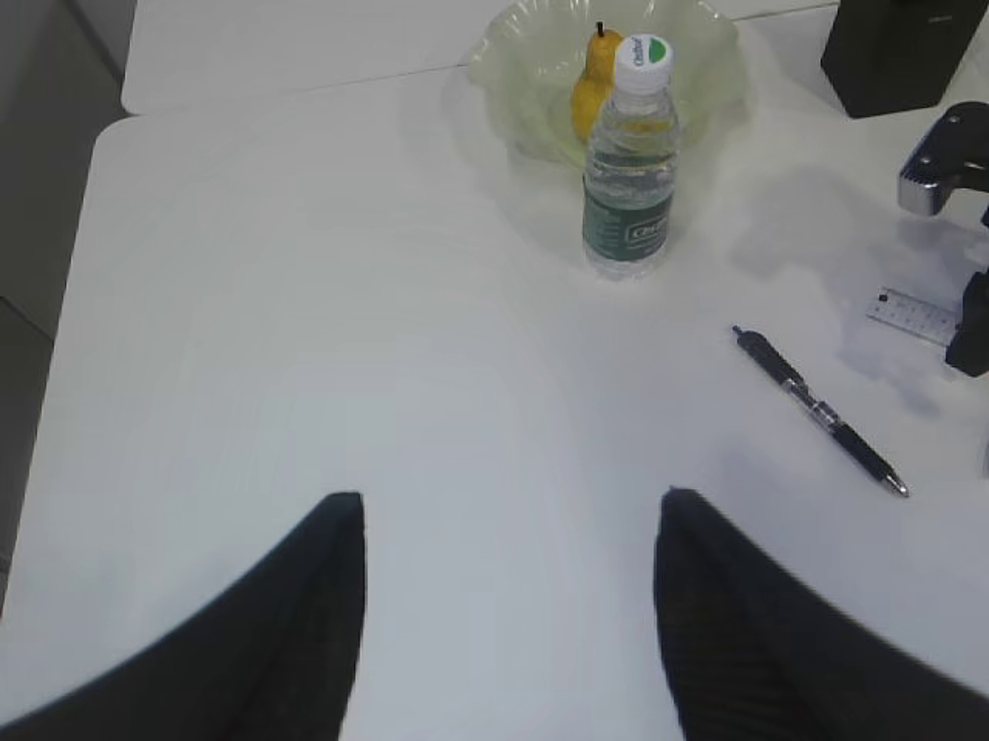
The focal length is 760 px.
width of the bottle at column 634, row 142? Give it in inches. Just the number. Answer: 2.2
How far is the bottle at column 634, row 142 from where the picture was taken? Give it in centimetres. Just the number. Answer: 45.1
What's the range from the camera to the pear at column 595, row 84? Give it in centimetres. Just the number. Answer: 58.1
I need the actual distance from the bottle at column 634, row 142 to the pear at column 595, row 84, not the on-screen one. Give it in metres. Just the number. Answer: 0.152
